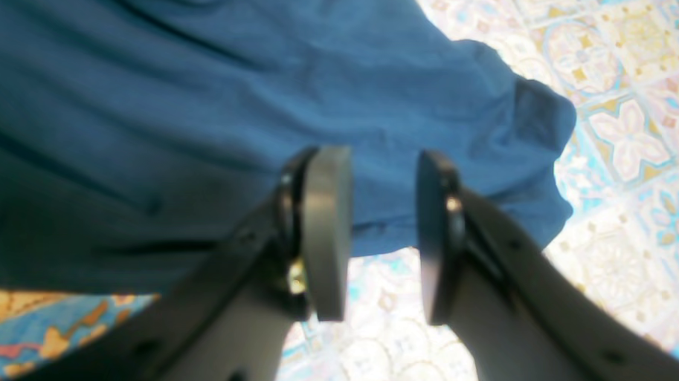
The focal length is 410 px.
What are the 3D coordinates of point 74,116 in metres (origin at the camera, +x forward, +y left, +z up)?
(0.257, 0.156, 0.043)

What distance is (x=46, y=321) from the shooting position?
0.23 metres

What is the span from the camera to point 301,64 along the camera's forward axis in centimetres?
29.2

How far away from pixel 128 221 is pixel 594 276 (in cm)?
32.2

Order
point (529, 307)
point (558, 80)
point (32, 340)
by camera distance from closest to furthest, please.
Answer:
point (529, 307) → point (32, 340) → point (558, 80)

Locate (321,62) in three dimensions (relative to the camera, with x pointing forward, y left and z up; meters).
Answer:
(0.295, 0.012, 0.091)

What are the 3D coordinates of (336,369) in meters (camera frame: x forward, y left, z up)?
(0.241, 0.001, -0.107)

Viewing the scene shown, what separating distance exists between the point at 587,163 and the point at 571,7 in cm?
17.3

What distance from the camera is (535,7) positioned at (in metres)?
0.38

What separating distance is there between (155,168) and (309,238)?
0.20 m

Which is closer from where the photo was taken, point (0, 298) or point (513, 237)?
point (513, 237)

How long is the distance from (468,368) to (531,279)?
218 mm

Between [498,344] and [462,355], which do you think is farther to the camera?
[462,355]

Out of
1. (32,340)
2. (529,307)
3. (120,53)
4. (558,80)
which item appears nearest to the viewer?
(529,307)

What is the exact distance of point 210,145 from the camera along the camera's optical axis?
260 mm

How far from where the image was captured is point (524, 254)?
0.07 metres

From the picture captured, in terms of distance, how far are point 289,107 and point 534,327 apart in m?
0.23

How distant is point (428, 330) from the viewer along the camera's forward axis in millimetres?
258

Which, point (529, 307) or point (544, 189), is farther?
point (544, 189)

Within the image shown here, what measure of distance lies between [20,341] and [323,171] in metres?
0.22

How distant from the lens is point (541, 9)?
380mm

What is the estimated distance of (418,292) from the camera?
0.870 feet

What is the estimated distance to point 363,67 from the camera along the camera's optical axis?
29.9cm
